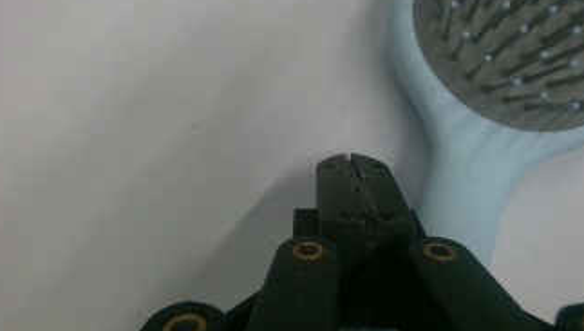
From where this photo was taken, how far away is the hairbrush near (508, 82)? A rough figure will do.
about 0.09 m
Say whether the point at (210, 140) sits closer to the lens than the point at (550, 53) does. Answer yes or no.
no
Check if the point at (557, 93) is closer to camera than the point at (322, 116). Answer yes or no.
yes
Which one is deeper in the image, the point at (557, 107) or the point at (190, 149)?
the point at (190, 149)
